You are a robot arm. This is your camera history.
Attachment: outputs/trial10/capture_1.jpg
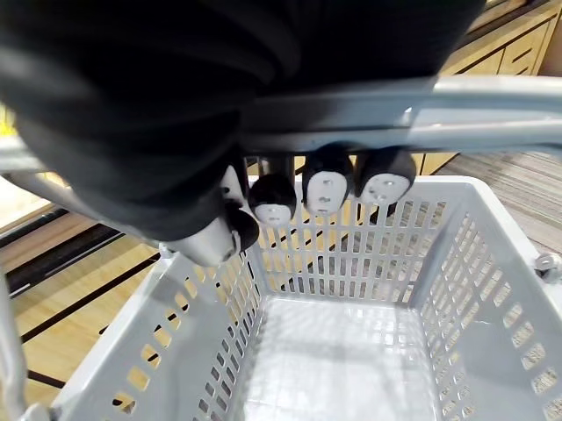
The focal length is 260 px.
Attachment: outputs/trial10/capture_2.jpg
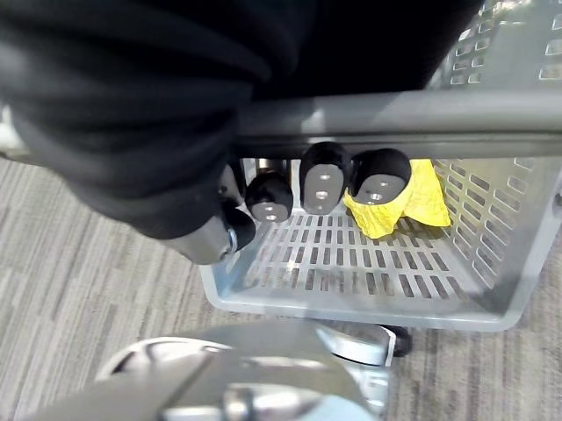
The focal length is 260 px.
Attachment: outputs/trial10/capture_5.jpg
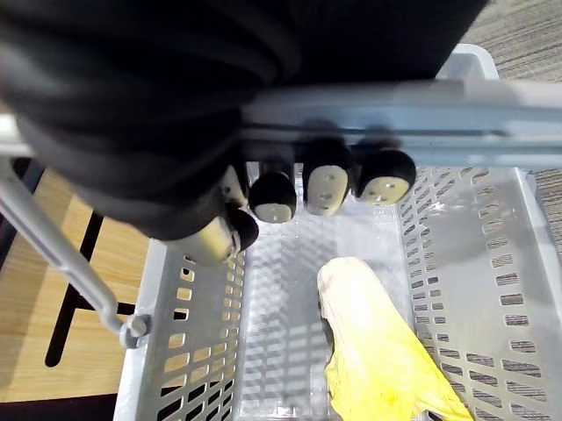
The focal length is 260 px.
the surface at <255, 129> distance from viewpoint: 7.5 cm
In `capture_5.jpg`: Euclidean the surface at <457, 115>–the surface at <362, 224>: 29.4 cm
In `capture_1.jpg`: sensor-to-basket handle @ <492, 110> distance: 6.7 cm
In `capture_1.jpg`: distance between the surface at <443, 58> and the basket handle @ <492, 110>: 2.0 cm
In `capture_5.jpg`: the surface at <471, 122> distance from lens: 7.0 cm
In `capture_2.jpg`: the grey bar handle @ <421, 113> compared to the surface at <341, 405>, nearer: the grey bar handle @ <421, 113>
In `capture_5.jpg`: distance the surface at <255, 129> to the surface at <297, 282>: 28.4 cm
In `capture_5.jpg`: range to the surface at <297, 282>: 33.7 cm
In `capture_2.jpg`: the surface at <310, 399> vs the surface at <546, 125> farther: the surface at <310, 399>
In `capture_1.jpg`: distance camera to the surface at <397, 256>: 30.9 cm
